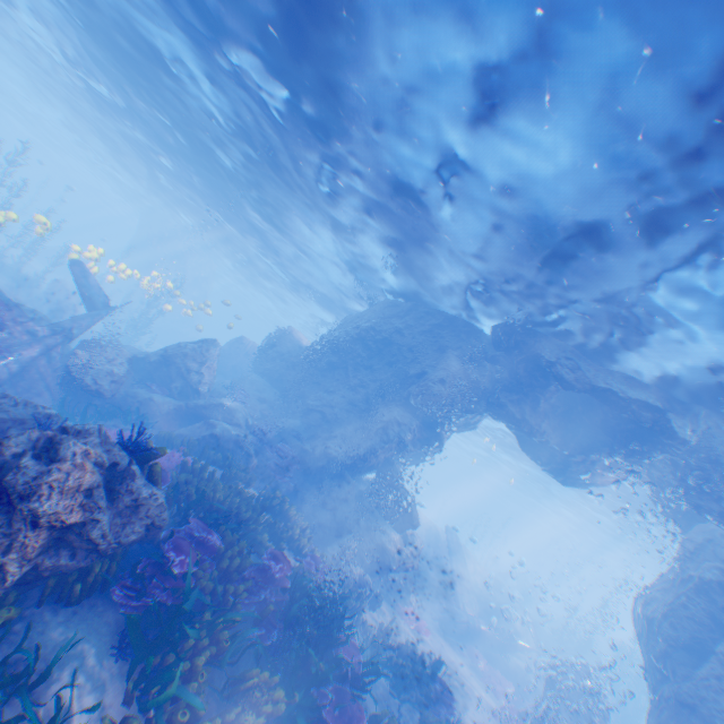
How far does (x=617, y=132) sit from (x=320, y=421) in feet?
51.3

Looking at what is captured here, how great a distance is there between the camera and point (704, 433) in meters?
12.1

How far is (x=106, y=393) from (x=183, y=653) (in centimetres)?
1098

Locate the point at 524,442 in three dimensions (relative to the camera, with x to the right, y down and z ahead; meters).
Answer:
(7.80, 3.89, 17.39)

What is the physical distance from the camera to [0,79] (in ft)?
116

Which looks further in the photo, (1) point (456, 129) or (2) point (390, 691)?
(2) point (390, 691)

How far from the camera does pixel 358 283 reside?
21.7m

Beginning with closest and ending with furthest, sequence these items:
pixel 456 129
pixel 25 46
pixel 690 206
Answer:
1. pixel 690 206
2. pixel 456 129
3. pixel 25 46

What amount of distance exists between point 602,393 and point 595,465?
4804 mm

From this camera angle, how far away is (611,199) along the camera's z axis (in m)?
7.71

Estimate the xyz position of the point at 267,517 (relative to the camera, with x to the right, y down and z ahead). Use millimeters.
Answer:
(-2889, 4757, 11070)

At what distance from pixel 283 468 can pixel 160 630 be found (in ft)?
34.0

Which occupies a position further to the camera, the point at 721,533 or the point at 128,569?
the point at 721,533

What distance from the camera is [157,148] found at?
2355cm

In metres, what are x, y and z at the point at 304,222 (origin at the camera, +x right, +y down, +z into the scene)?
(-2.98, -7.28, 18.88)

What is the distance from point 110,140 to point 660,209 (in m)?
37.4

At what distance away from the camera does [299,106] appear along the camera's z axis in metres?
11.4

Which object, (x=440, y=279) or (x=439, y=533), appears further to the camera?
(x=439, y=533)

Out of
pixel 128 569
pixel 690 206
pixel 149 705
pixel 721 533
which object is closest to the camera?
pixel 149 705

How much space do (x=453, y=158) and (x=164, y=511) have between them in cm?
1021

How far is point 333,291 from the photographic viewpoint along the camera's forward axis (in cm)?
2641

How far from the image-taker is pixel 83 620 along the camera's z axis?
209 inches

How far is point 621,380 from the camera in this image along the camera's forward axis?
12359 mm
